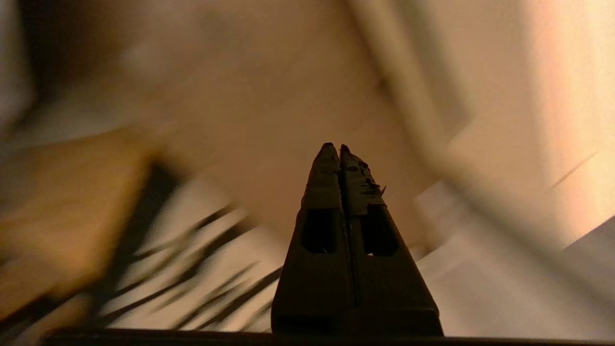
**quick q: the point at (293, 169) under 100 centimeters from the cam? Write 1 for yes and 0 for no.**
1

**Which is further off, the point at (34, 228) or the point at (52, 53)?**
The point at (34, 228)

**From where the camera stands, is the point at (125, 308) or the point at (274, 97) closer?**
The point at (274, 97)

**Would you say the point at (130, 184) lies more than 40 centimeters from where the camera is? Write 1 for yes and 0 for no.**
1

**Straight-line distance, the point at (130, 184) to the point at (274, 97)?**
33.1 centimeters

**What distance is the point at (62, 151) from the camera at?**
55.0 centimeters

